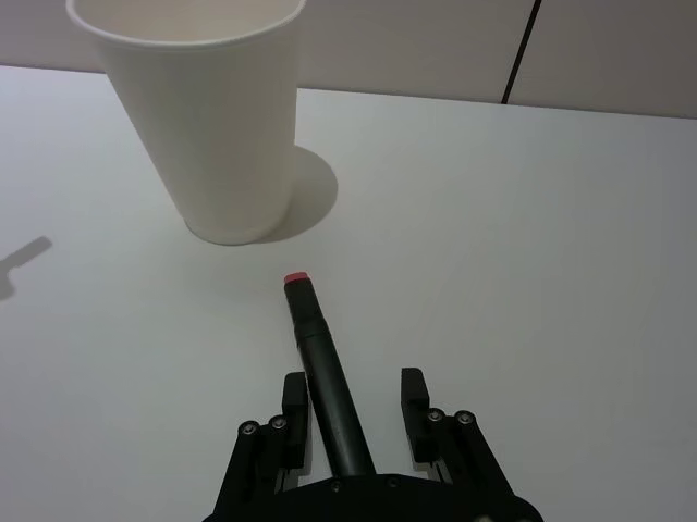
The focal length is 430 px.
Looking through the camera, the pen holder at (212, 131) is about 6.8 inches away.
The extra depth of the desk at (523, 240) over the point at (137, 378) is 2.0 inches.
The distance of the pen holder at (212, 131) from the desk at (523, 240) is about 6.8 inches.
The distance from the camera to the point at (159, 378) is 7.5 inches.
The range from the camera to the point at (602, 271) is 9.1 inches.
